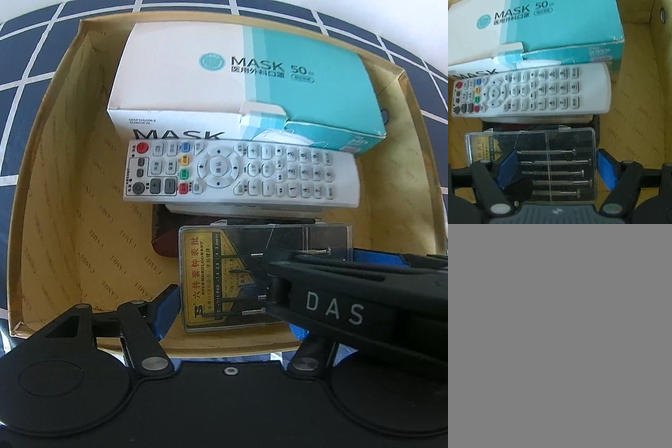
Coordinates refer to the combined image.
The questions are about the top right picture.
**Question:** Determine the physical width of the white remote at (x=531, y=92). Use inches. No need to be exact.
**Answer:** Best guess: 2 in.

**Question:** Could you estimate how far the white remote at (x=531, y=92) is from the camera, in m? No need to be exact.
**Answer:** The camera is 0.18 m from the white remote at (x=531, y=92).

